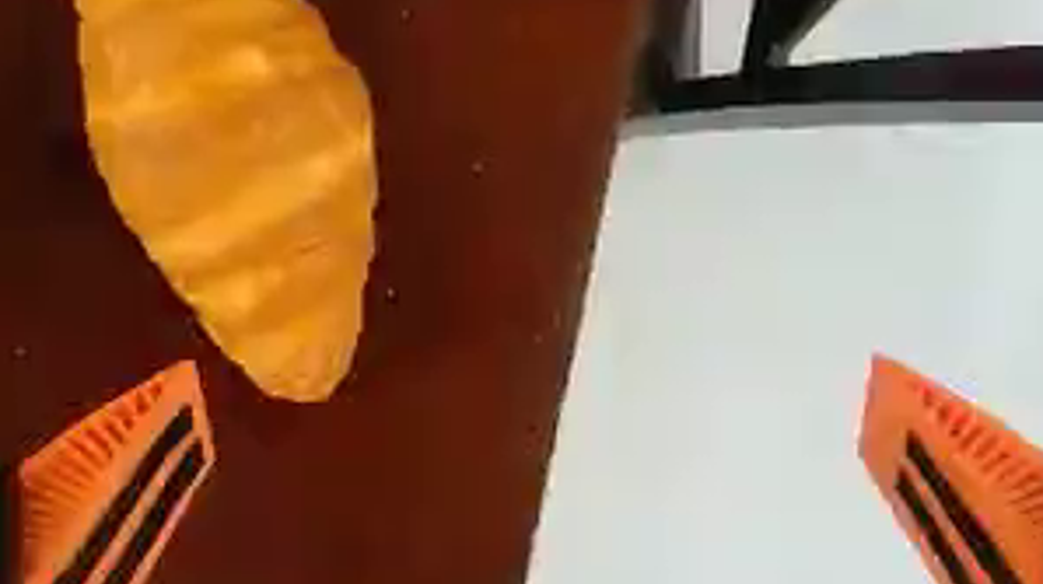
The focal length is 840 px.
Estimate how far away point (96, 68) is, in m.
0.202
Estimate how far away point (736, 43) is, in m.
0.664
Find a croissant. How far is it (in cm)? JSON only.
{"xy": [232, 127], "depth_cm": 19.8}
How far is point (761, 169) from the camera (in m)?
1.106
